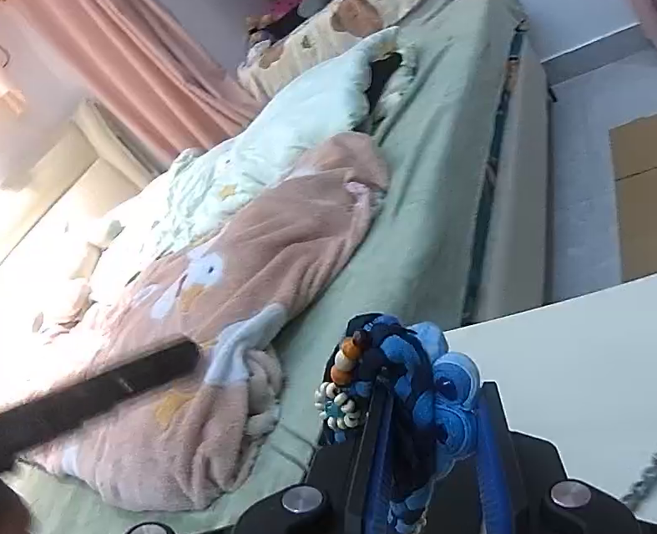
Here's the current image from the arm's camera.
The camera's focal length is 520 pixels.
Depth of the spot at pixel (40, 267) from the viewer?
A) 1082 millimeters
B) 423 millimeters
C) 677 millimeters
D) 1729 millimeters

D

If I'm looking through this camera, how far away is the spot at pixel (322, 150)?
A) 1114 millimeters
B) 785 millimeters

B

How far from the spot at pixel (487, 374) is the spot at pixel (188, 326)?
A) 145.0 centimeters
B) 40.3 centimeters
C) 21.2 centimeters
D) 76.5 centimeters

B

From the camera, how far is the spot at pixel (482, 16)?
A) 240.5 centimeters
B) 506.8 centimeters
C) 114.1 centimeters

C

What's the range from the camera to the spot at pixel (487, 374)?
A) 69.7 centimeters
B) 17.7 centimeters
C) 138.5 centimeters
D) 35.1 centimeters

D

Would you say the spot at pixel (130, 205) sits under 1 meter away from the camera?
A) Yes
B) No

B

